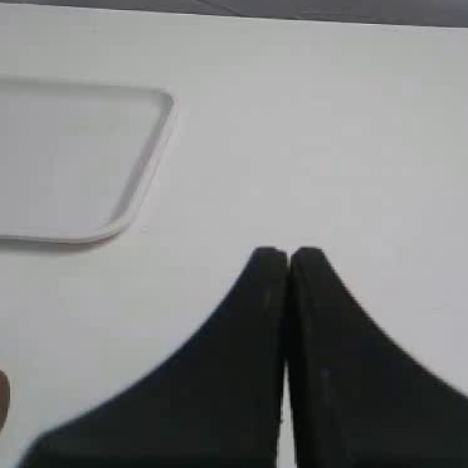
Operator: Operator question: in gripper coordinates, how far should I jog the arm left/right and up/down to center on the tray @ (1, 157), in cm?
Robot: left 20, then down 9
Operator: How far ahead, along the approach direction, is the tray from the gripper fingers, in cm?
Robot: 33
